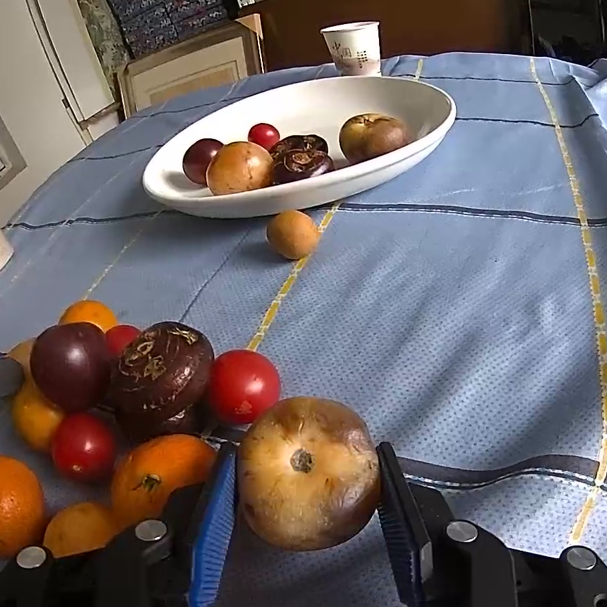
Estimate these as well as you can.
Query: In the wrist camera's frame, what's the left/right, up/down and forward/back translation from the paper cup at [351, 43] to the mottled brown round fruit at [292, 232]?
1. 6.0 centimeters to the right, then 30.5 centimeters down, then 17.8 centimeters back
2. 6.0 centimeters to the left, then 30.5 centimeters up, then 17.8 centimeters back
3. 6.0 centimeters to the left, then 30.5 centimeters down, then 17.8 centimeters back
4. 6.0 centimeters to the right, then 30.5 centimeters up, then 17.8 centimeters back
Result: 3
Query: Looking at the gripper camera image, is the mottled brown round fruit at [292, 232] narrower than 6 centimeters?
1. Yes
2. No
Result: 1
